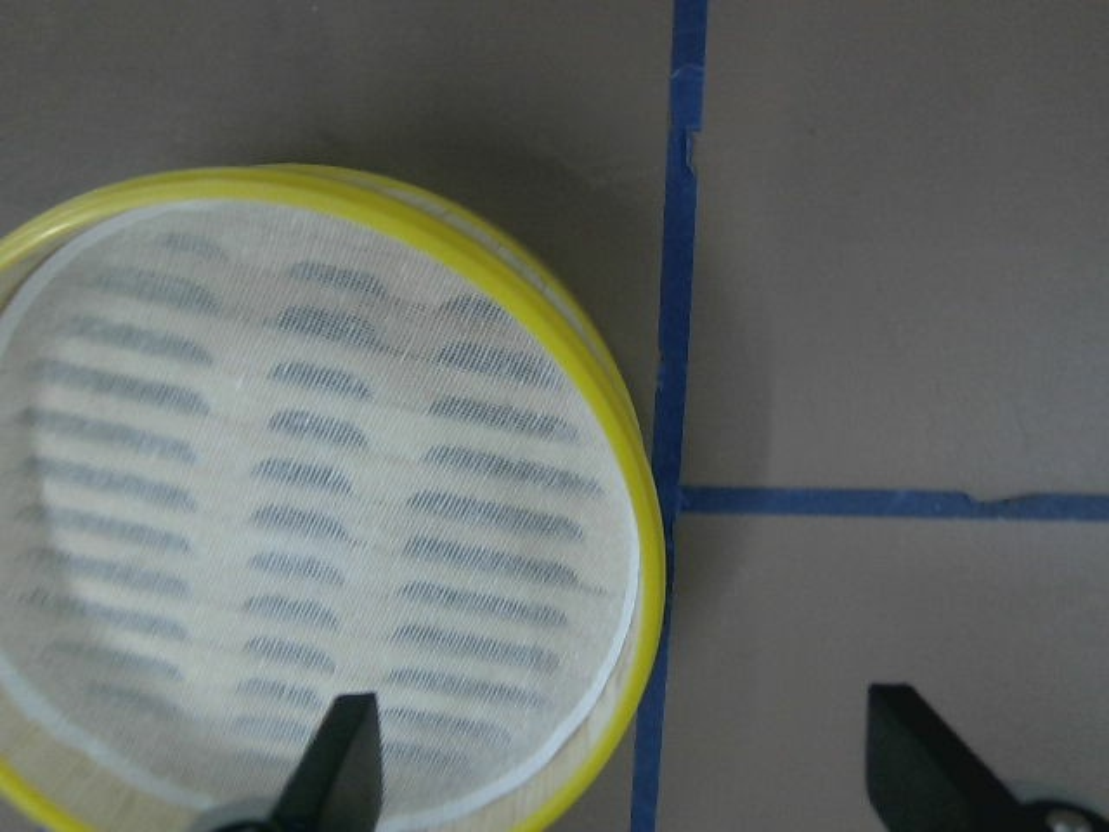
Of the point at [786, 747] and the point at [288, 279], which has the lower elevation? The point at [786, 747]
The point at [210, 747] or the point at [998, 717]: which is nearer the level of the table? The point at [998, 717]
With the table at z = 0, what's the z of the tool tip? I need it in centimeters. 12.1 cm
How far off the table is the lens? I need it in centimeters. 26.0 cm
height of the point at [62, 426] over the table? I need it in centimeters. 2.7 cm
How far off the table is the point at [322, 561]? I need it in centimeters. 2.5 cm
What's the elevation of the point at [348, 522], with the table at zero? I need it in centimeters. 2.4 cm
